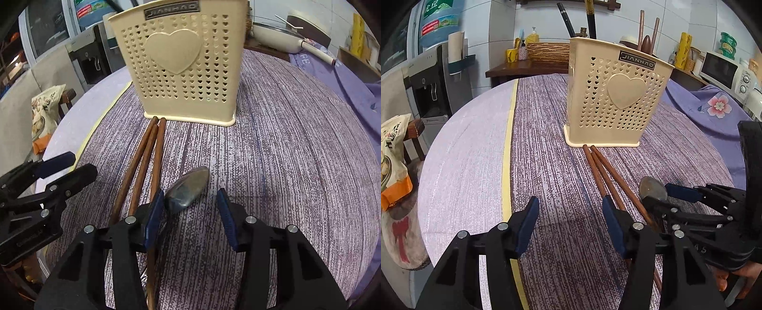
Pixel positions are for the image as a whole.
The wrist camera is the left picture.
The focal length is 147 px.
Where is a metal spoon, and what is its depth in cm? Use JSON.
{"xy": [188, 188], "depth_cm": 12.4}
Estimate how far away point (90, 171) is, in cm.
10.6
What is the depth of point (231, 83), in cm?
13.3
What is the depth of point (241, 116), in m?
0.191
